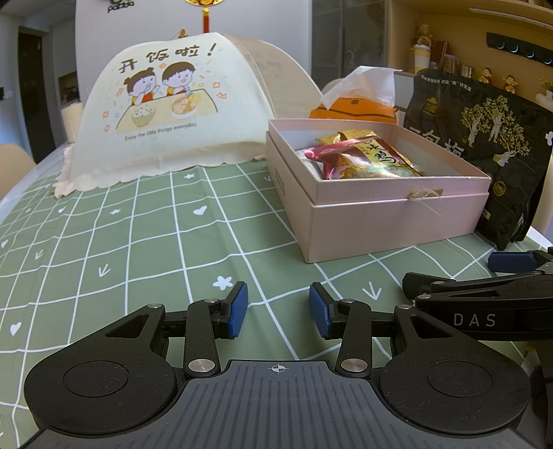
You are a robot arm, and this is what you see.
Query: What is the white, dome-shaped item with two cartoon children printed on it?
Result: A folding food cover
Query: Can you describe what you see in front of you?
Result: Your gripper is over a table with a green checked cloth, with a pink open-topped box holding shiny packets, a white cover printed with cartoon children, an orange tissue holder and a black printed bag beyond it.
Query: Estimate the distance from the camera to pixel (363, 389). In centimeters, please.
Result: approx. 5 cm
Query: How far away from the viewer does the green checked tablecloth at (138, 249) sit (centimeters)?
Result: approx. 20 cm
Query: Estimate the camera's range to pixel (180, 33). In centimeters, please.
Result: approx. 47 cm
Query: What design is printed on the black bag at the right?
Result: Gold trees and lettering
